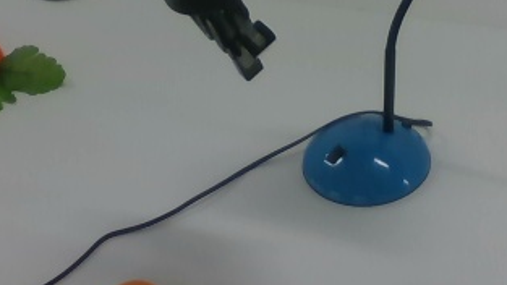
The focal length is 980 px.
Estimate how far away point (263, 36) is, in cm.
83.1
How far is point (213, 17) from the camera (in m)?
0.845
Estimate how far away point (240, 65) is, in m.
0.910
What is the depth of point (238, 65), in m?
0.909
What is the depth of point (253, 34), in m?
0.831
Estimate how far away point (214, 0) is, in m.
0.808
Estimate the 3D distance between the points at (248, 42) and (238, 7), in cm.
3.1
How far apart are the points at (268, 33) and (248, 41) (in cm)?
2.0
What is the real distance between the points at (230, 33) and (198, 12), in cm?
4.5
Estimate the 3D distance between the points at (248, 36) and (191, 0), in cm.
6.1
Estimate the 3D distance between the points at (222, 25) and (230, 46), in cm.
3.8
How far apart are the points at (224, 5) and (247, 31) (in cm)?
3.2
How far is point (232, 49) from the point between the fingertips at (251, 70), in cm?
6.0
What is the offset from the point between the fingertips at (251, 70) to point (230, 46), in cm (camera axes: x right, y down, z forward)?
-1.9, -2.3, -5.8
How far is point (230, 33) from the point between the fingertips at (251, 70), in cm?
9.5
